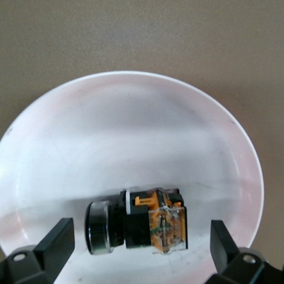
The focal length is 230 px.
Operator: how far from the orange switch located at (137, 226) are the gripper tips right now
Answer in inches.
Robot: 0.7
